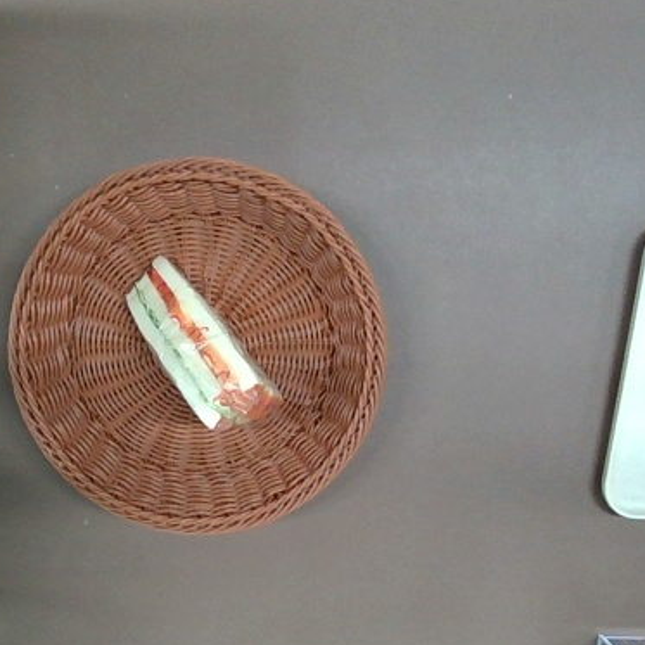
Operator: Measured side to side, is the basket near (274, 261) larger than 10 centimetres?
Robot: Yep.
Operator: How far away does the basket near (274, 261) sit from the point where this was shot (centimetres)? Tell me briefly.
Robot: 54.3 centimetres, roughly.
